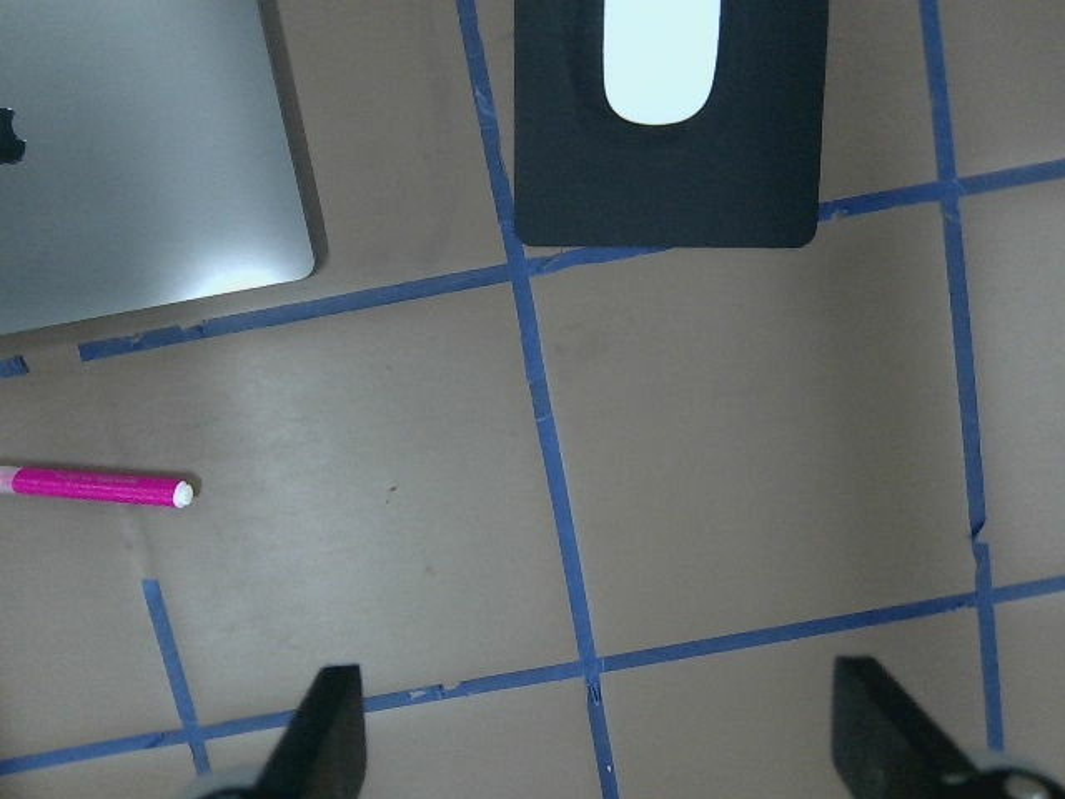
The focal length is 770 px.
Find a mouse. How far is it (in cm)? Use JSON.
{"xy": [664, 59], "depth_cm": 39.3}
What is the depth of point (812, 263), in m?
0.423
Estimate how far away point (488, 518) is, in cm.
44.6
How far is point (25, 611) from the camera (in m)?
0.455
